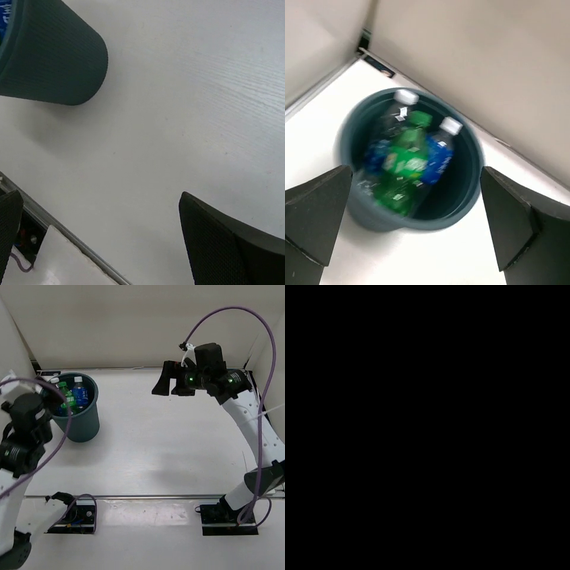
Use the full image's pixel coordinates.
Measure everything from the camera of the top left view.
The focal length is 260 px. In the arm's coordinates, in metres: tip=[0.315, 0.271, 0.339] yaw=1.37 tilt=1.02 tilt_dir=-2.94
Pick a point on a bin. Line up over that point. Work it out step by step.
Bin: pixel (58, 61)
Where the gripper would land: (214, 180)
Gap right in the picture ≈ -0.194 m
Gap up in the picture ≈ 0.178 m
Picture right, in the arm's axes = (cos(yaw), sin(yaw)) = (cos(1.37), sin(1.37)) = (0.199, 0.980)
Picture up, in the arm's axes = (-sin(yaw), cos(yaw)) = (-0.980, 0.199)
Move = gap right × picture right + gap up × picture up = -0.194 × (0.199, 0.980) + 0.178 × (-0.980, 0.199) = (-0.213, -0.155) m
Target = tip + move = (0.315, 0.271) + (-0.213, -0.155) = (0.102, 0.116) m
Distance to move = √((-0.213)² + (-0.155)²) = 0.263 m
Lined up to begin with (within 0.02 m)? 0.263 ≥ 0.02, so no
